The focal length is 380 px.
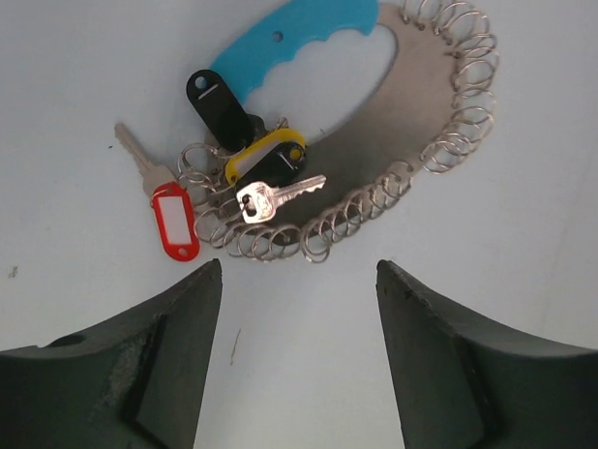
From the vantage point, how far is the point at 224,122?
0.685 feet

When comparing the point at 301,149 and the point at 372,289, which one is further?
the point at 372,289

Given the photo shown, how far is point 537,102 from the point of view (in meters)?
0.228

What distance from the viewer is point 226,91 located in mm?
206

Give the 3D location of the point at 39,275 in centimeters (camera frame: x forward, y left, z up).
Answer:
(22.4, 15.5, -3.0)

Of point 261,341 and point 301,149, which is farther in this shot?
point 261,341

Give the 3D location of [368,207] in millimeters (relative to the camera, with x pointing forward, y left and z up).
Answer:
(231, -42, 10)

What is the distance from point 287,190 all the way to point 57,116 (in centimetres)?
13.5

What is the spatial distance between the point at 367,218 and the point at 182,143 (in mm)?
118

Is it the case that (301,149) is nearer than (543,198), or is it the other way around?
(301,149)

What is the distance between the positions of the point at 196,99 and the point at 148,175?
0.050 metres

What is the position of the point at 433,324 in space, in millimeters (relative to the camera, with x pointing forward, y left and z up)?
(87, -31, -23)

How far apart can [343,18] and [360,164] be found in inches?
3.23

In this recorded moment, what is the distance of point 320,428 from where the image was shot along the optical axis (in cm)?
25.3

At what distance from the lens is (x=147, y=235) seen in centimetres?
22.5

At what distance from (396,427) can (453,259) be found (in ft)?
0.401

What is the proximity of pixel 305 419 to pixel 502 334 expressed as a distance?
207mm

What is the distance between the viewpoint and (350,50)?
0.710ft

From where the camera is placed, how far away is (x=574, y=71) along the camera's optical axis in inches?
8.94

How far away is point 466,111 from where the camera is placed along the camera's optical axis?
0.226 metres

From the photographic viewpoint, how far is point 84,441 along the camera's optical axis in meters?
0.063
